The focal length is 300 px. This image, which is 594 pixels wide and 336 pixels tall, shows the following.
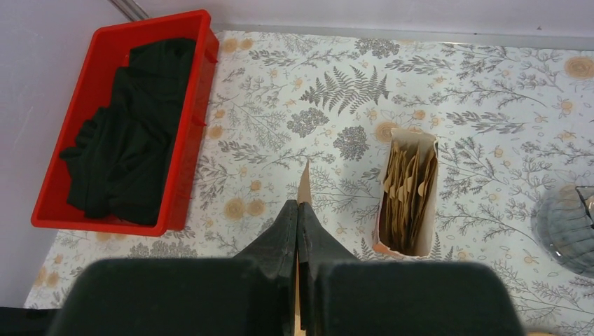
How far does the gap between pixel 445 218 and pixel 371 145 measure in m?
0.16

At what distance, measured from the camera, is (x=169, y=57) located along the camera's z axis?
22.52 inches

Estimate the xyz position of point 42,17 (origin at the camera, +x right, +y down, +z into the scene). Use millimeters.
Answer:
(-487, -291, 568)

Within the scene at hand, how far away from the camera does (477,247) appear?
0.41 metres

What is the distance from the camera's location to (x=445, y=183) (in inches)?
17.53

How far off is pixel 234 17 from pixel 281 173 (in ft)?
1.23

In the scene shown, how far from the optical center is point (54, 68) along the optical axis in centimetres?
60.2

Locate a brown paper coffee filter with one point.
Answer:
(304, 183)

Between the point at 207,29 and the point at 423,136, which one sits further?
the point at 207,29

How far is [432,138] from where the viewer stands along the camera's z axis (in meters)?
0.34

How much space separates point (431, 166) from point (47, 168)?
735 mm

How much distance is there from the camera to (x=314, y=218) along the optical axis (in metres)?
0.12

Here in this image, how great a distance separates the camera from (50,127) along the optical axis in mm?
616

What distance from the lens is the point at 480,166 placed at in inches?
17.29

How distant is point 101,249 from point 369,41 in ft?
2.10

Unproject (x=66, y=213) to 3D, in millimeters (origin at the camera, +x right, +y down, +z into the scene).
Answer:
(-449, 80, 576)

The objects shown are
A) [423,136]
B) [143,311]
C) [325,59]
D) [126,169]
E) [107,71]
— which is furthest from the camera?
[107,71]
